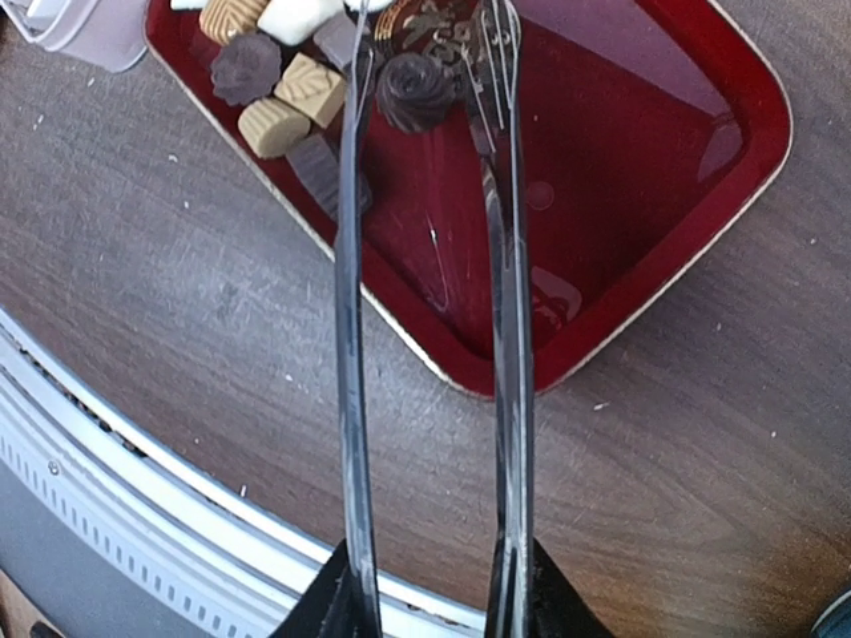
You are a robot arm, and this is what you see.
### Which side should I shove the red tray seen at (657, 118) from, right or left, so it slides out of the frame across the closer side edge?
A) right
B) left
B

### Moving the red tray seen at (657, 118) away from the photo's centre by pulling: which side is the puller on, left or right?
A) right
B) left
A

